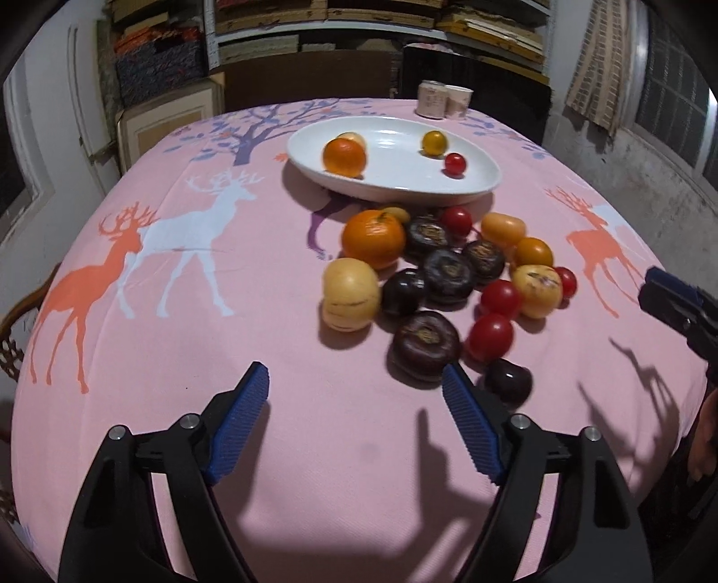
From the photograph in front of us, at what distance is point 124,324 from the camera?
0.509ft

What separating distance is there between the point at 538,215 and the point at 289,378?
0.330 metres

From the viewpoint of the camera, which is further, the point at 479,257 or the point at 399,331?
the point at 479,257

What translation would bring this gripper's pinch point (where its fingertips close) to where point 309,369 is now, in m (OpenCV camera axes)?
(-0.025, 0.008, 0.022)

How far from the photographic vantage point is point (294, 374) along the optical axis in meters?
0.150

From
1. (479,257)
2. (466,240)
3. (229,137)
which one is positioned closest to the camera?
(479,257)

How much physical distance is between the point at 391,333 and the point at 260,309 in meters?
0.088

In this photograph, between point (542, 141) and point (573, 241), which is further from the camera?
point (542, 141)

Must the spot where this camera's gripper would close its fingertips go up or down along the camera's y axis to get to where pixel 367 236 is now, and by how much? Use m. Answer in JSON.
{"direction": "up", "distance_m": 0.074}

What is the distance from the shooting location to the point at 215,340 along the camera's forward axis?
6.22 inches

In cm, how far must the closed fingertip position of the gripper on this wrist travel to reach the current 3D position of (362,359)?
2.9

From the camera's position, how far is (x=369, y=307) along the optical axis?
0.152 meters

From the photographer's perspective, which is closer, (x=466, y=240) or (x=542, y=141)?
(x=466, y=240)

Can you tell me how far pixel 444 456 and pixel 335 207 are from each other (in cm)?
22.6

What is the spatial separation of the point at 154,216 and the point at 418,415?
0.318m

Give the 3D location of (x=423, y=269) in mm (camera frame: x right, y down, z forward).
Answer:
(47, -18, 183)

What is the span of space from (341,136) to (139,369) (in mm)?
309

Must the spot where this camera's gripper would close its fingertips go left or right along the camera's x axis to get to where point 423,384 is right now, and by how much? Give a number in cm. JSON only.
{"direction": "right", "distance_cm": 3.9}

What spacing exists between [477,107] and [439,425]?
5.256 ft

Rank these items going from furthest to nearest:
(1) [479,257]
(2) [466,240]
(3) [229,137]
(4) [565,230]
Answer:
(3) [229,137] → (4) [565,230] → (2) [466,240] → (1) [479,257]

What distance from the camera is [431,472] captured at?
0.378 feet

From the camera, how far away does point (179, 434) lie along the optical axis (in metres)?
0.061

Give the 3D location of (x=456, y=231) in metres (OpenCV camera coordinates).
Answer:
(0.086, -0.055, 0.220)

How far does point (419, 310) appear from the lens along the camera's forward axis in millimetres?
167

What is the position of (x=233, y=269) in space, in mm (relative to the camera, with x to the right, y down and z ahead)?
(-94, -20, 199)

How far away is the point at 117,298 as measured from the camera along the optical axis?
0.169 meters

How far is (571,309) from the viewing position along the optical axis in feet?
0.612
